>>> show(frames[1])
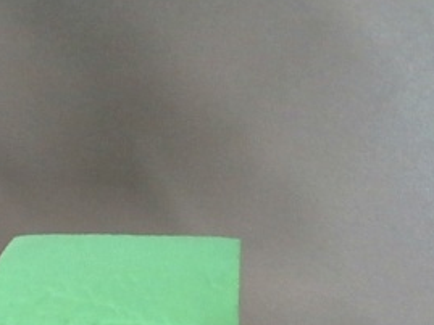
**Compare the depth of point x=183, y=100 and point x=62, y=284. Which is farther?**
Point x=183, y=100.

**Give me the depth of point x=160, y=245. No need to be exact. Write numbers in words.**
Fifteen centimetres.

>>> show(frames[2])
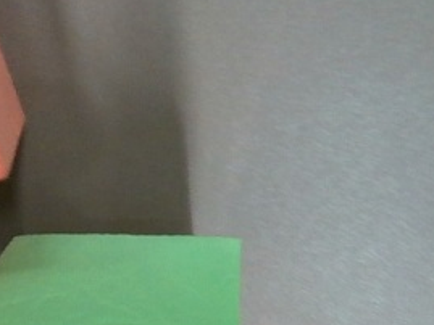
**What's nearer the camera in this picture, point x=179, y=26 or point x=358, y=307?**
Point x=179, y=26.

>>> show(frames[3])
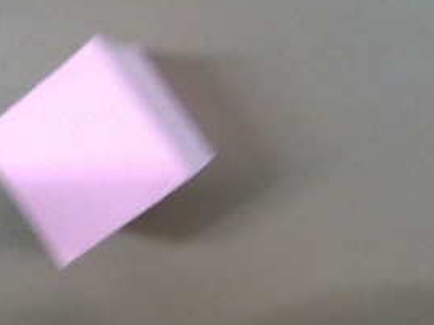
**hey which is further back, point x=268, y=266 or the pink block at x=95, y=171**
Point x=268, y=266.

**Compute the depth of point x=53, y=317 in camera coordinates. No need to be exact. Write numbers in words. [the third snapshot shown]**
Thirty centimetres.

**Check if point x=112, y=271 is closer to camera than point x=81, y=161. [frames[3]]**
No.

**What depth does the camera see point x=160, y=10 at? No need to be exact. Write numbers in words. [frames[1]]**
Twenty-eight centimetres.

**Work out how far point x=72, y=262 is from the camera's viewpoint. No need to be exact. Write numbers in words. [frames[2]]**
Fourteen centimetres.

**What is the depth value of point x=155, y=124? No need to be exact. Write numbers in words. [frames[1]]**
Twenty-nine centimetres.

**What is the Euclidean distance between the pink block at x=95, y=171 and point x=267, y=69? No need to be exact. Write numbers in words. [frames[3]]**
Nine centimetres.

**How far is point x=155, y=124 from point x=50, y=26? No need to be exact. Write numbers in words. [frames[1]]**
Seven centimetres.

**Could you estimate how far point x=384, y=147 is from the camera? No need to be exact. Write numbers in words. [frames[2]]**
Twenty centimetres.

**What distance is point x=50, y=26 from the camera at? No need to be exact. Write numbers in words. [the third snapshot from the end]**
Twenty-nine centimetres.

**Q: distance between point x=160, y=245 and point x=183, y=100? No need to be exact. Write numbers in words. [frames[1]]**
Fourteen centimetres.

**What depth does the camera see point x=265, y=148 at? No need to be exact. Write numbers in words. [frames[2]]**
Nineteen centimetres.

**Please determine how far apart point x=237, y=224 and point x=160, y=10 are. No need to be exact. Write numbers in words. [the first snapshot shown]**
Ten centimetres.

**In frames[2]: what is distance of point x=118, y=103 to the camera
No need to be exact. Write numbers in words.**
Nineteen centimetres.

